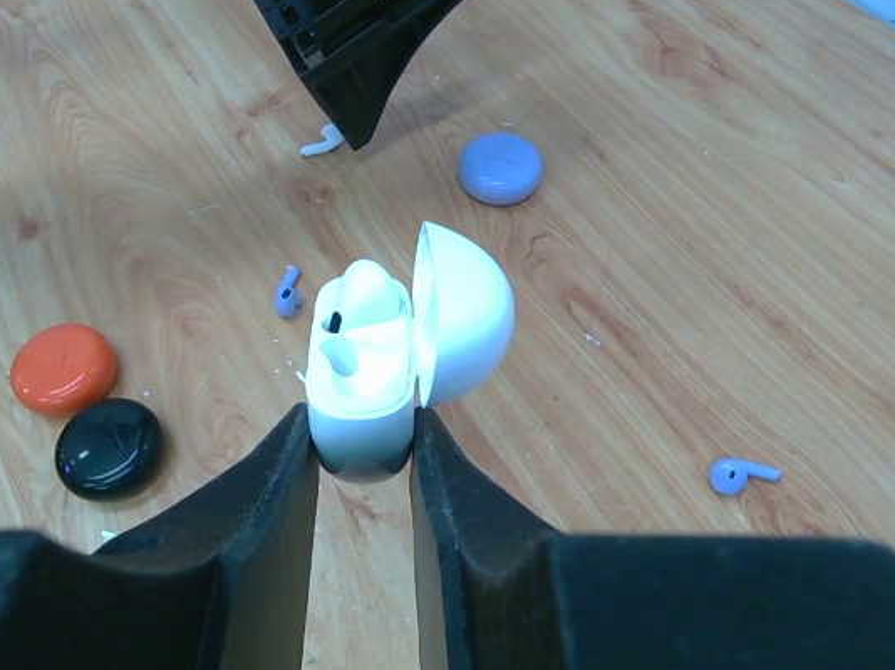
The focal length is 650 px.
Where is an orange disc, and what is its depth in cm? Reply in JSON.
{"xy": [66, 367], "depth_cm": 31.5}
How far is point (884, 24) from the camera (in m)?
0.471
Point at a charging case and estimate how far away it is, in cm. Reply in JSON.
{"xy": [423, 345], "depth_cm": 11.9}
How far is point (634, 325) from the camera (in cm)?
34.5
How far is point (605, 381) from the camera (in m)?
0.329
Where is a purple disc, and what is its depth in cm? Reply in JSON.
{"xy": [501, 166], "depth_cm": 37.7}
